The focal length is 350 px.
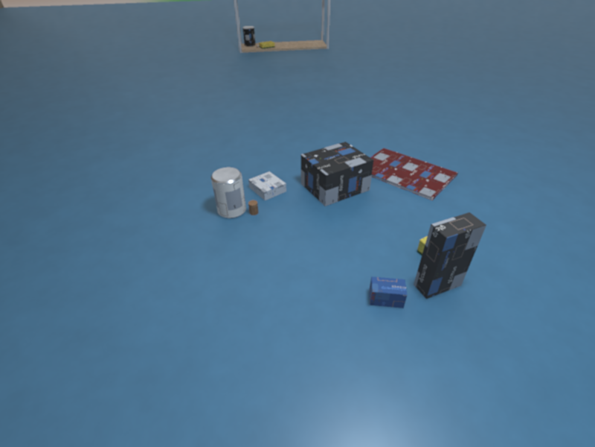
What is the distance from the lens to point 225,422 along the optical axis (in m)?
0.512

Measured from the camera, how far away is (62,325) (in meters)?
0.647

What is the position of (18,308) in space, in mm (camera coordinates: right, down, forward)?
(-544, 164, 681)

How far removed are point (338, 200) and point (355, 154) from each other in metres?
0.131

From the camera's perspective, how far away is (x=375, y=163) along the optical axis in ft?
3.536

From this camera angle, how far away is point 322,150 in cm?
96.6

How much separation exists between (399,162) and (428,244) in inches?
20.15

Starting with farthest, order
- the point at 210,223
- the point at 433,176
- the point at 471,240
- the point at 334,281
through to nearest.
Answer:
the point at 433,176 → the point at 210,223 → the point at 334,281 → the point at 471,240

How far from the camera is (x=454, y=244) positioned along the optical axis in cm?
60.2

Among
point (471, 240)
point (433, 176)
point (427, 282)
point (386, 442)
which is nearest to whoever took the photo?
point (386, 442)

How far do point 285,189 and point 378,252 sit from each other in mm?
328

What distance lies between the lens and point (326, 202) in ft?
3.012

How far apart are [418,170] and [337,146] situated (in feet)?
0.857

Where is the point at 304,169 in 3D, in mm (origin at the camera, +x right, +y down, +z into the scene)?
(19, -148, 959)

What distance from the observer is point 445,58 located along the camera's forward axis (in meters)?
2.038

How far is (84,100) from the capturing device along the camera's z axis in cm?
158.8

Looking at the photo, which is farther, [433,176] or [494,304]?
[433,176]

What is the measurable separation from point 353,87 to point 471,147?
0.708 m

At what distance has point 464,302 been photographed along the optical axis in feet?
2.213

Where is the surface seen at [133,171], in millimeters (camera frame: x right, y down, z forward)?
(-507, -160, 1082)

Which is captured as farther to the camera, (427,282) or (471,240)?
(427,282)

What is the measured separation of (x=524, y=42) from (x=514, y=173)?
6.066 feet
